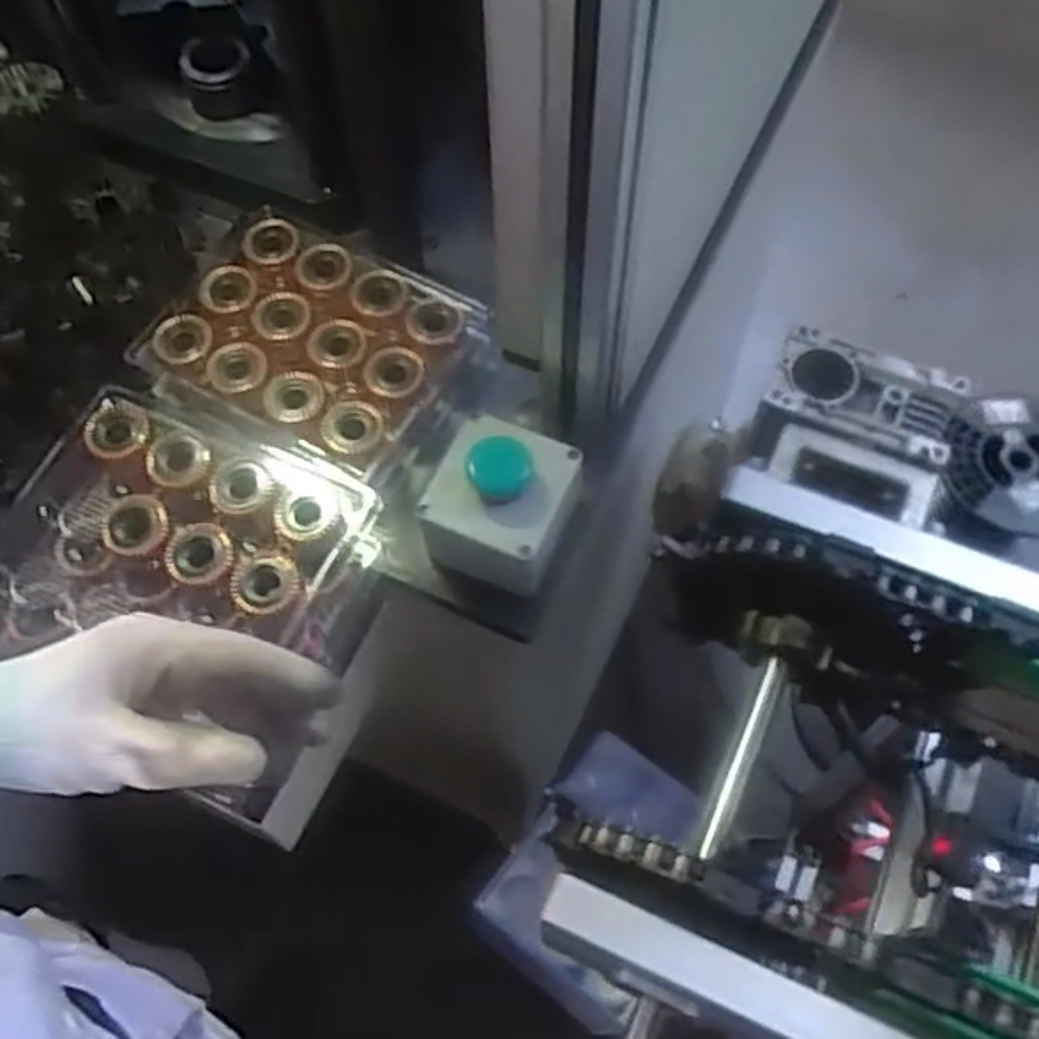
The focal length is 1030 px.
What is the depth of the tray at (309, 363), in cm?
69.1
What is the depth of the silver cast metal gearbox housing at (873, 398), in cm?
70.3
